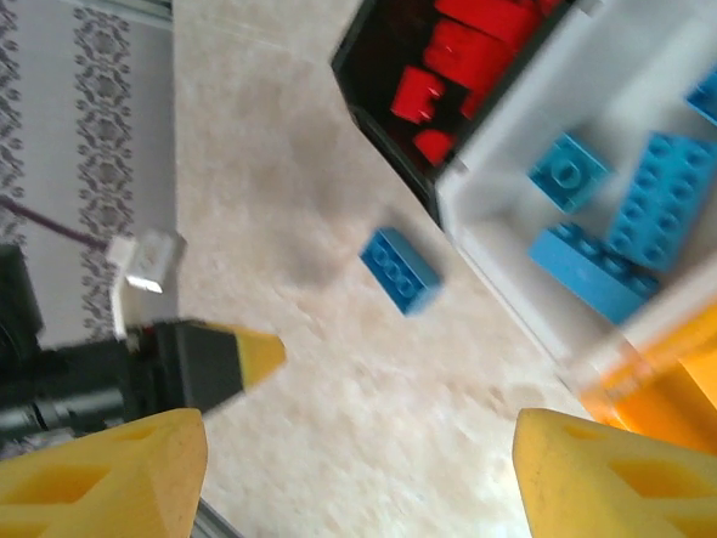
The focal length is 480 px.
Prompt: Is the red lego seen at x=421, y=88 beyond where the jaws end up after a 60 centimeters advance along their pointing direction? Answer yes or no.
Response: No.

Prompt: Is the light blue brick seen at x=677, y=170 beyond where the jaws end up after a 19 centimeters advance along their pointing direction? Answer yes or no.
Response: No.

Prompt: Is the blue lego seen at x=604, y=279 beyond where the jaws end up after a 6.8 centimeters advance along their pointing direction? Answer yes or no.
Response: Yes.

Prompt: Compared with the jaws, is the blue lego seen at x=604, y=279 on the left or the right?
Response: Right.

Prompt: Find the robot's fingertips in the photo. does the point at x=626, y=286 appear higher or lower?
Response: Higher.

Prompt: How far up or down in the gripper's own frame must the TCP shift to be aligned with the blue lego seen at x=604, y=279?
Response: 4.5 centimeters down.

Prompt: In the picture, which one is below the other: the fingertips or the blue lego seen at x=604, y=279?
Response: The fingertips.

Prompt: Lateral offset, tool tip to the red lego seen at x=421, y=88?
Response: 4.3 centimeters to the right.

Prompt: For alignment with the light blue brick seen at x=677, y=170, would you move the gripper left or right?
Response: Right.

